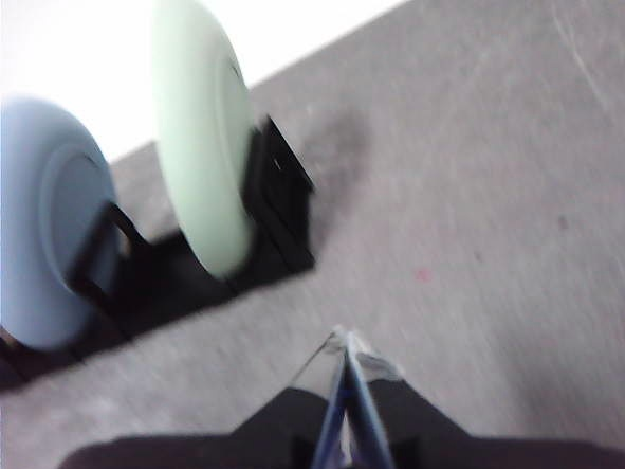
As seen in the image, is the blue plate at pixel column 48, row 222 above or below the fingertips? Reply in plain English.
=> The blue plate at pixel column 48, row 222 appears above the fingertips in the image.
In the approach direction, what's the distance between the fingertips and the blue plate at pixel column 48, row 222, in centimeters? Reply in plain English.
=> Moving straight along its axis, the tool tip reaches the level of the blue plate at pixel column 48, row 222 after 22.0 centimeters.
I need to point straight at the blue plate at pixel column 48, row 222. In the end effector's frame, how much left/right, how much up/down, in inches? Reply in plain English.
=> In the gripper's own frame, pointing the fingers straight at the blue plate at pixel column 48, row 222 calls for a shift of 8.6 inches left and 1.3 inches down.
